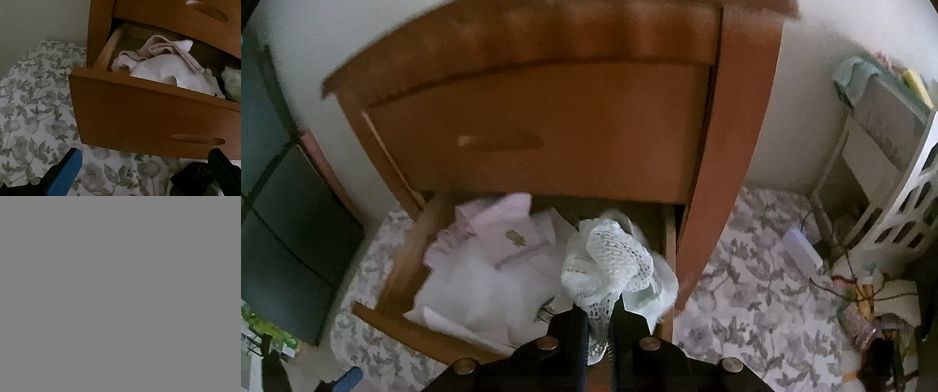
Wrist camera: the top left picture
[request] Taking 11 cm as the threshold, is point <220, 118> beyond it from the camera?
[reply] Yes
